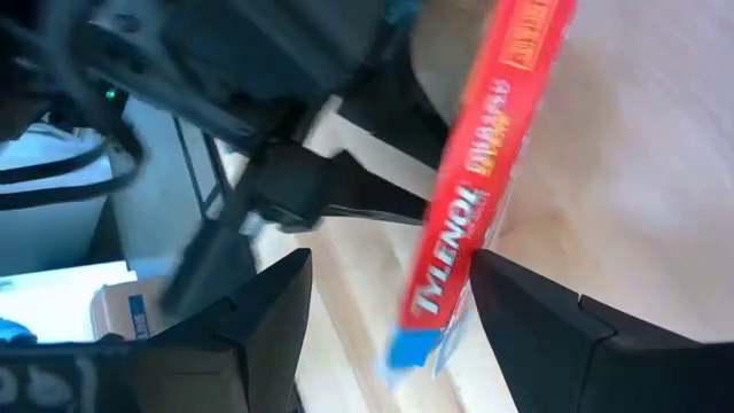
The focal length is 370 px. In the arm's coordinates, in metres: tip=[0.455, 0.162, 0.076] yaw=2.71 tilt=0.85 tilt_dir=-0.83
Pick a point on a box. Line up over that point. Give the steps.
Box: at (482, 196)
Spot straight below the gripper: (520, 241)
Gap right in the image ≈ 0.019 m (measured in the arm's xy plane; from this camera angle, the point appears left of the landing spot)
Gap up in the image ≈ 0.022 m
Image right, in the arm's axes = (cos(yaw), sin(yaw)) = (cos(2.71), sin(2.71)) = (-0.908, 0.418)
Image up, in the arm's axes = (-sin(yaw), cos(yaw)) = (-0.418, -0.908)
Move = gap right · image right + gap up · image up = 0.019 · (-0.908, 0.418) + 0.022 · (-0.418, -0.908) = (-0.026, -0.012) m
Target = tip + move = (0.455, 0.162) + (-0.026, -0.012) = (0.429, 0.150) m
Length of the move = √((-0.026)² + (-0.012)²) = 0.029 m
Lined up before the move (within 0.02 m)? 0.029 ≥ 0.02, so no
